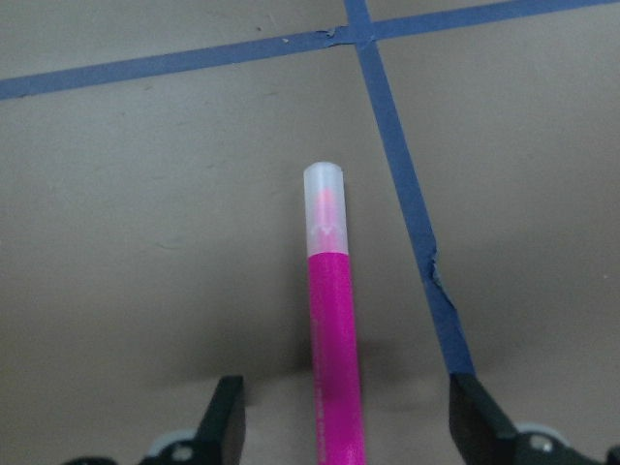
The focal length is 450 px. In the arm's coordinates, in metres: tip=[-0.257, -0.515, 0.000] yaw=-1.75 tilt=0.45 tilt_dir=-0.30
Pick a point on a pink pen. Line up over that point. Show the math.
Pink pen: pixel (335, 328)
Spot straight below the gripper: (345, 394)
Error right in the picture ≈ -0.004 m
Error up in the picture ≈ 0.022 m
Picture right, in the arm's axes = (cos(yaw), sin(yaw)) = (cos(-1.75), sin(-1.75)) = (-0.178, -0.984)
Picture up, in the arm's axes = (-sin(yaw), cos(yaw)) = (0.984, -0.178)
Move = error right · picture right + error up · picture up = -0.004 · (-0.178, -0.984) + 0.022 · (0.984, -0.178) = (0.022, 0.000) m
Target = tip + move = (-0.257, -0.515) + (0.022, 0.000) = (-0.235, -0.515) m
Distance to move = √(0.022² + 0.000²) = 0.022 m
Lined up before the move (within 0.02 m)? 0.022 ≥ 0.02, so no
